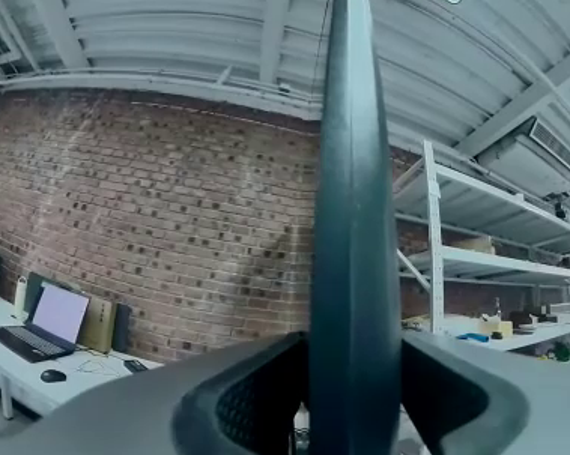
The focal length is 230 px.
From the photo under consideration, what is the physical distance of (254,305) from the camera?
50.85 inches

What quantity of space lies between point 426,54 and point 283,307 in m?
1.977

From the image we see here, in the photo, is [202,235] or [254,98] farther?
[254,98]

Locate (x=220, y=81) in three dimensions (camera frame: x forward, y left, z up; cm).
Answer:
(152.2, 51.4, 104.5)

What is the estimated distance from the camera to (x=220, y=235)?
1.395m

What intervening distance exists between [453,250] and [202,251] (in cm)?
132.4

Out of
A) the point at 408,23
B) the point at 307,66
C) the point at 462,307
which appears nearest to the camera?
the point at 408,23

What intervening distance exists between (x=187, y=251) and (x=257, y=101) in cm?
116.8

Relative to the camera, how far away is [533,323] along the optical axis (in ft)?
3.024

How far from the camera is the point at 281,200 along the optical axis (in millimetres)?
1483

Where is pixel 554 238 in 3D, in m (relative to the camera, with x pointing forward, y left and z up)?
(1.156, -2.422, -0.106)

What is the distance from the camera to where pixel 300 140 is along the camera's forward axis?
64.07 inches

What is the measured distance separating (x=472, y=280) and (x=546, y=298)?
1.436m

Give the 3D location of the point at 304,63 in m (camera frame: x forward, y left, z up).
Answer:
(1.568, -0.092, 1.290)

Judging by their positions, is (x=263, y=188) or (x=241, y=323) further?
(x=263, y=188)

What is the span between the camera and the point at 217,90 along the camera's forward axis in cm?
153.2

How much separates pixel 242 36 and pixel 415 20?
123.0 centimetres

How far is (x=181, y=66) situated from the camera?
1.796 meters

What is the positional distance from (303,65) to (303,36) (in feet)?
0.809

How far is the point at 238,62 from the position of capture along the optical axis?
1676 millimetres

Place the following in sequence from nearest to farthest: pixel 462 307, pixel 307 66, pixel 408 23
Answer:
pixel 408 23 → pixel 462 307 → pixel 307 66

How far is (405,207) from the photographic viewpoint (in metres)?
1.368
